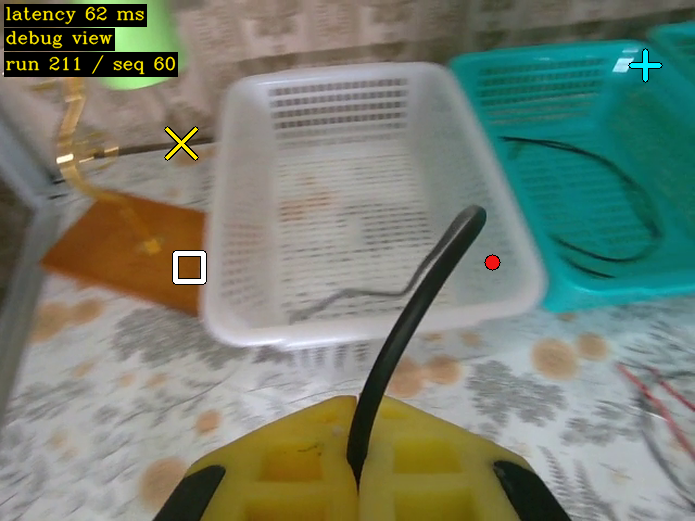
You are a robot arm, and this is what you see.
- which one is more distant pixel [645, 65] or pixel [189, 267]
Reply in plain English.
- Pixel [645, 65], I'd say.
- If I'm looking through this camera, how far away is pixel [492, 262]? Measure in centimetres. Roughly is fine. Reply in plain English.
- That's 37 cm.
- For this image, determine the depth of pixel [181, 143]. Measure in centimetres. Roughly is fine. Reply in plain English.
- Approximately 61 cm.
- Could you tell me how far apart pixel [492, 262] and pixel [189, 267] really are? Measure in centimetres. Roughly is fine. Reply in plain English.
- approx 31 cm
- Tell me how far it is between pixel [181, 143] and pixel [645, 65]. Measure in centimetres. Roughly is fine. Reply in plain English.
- Estimated: 62 cm.
